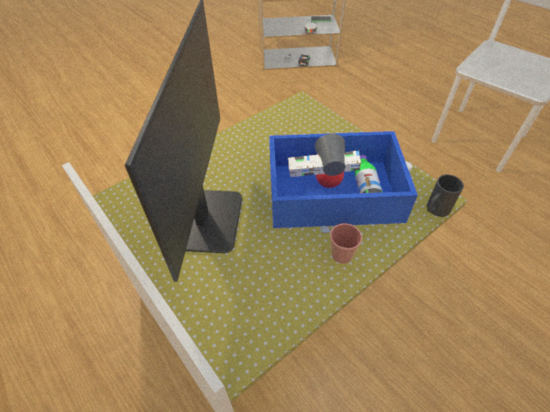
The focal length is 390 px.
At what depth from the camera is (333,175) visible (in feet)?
3.648

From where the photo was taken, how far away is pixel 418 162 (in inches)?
86.23

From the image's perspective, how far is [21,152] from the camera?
228.3 centimetres

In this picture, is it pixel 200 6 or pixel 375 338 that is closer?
pixel 200 6

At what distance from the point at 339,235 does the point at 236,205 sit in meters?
0.315

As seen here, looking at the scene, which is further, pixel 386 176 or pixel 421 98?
pixel 421 98

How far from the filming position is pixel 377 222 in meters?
1.107

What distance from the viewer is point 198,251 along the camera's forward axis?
105.2cm

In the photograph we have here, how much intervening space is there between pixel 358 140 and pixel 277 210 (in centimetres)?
35.9

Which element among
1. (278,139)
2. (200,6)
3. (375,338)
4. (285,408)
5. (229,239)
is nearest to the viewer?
(200,6)

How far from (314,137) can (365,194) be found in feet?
0.853

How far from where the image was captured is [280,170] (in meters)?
1.251

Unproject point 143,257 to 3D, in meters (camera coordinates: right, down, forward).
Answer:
(-0.352, 0.137, 1.051)

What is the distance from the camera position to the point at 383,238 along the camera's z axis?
108.1 centimetres

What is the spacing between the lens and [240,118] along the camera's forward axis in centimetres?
246.6

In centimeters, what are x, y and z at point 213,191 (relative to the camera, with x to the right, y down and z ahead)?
(-18.6, -4.3, 118.6)

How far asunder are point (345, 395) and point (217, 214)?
0.837 meters
